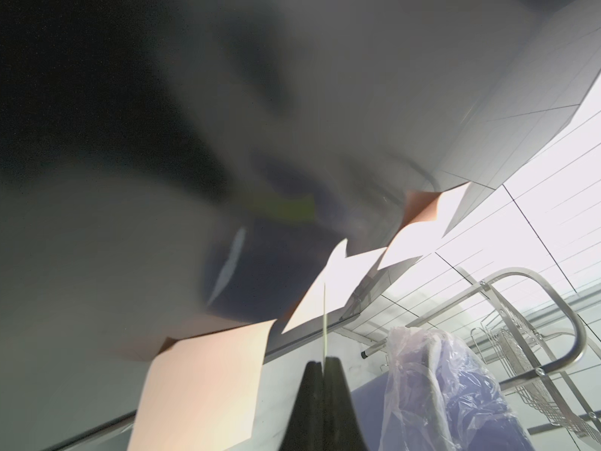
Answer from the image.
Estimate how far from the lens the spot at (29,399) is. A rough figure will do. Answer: 9 centimetres.
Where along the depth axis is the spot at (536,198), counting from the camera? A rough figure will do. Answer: 43 centimetres.
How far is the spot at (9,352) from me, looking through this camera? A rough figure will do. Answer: 7 centimetres.
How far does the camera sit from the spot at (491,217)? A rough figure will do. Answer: 45 centimetres.
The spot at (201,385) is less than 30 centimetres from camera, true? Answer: Yes.
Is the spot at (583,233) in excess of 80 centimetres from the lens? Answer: No.
